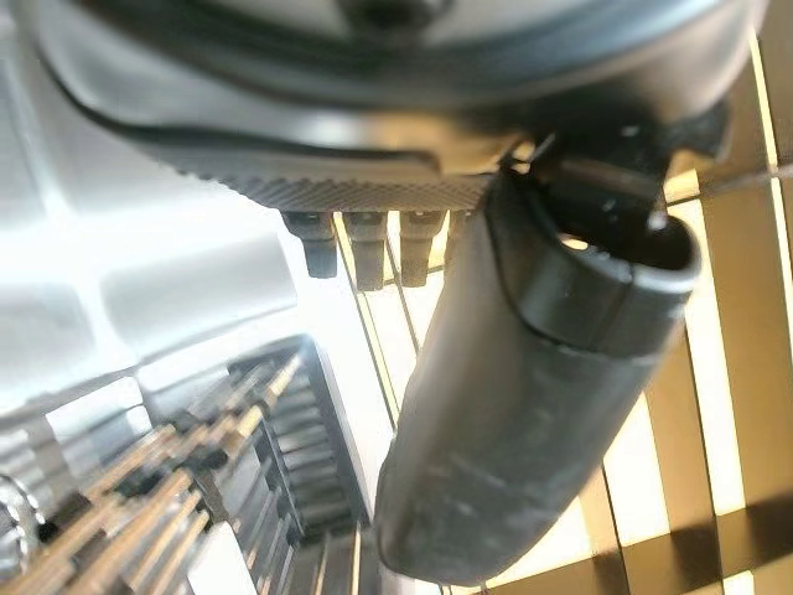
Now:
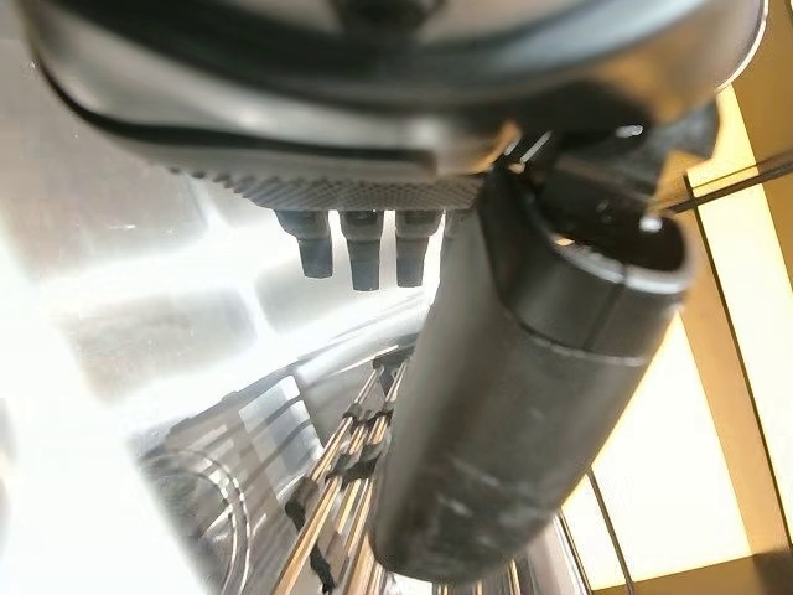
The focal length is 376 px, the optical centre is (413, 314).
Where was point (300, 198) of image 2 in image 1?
on the gripper
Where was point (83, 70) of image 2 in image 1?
on the gripper
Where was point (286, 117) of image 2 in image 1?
on the gripper
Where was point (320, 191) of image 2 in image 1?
on the gripper
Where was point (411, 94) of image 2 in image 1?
on the gripper
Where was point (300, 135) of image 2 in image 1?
on the gripper
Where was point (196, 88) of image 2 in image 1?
on the gripper
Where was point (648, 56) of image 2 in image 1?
on the gripper
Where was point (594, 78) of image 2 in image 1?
on the gripper
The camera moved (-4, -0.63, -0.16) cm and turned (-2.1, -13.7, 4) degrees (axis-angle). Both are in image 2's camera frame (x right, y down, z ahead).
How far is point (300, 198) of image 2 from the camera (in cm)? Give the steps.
In image 1: it moves with the camera, so can't triangulate
Depth ≈ 8.6 cm
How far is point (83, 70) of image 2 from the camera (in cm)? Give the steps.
In image 1: it moves with the camera, so can't triangulate
Depth ≈ 4.8 cm
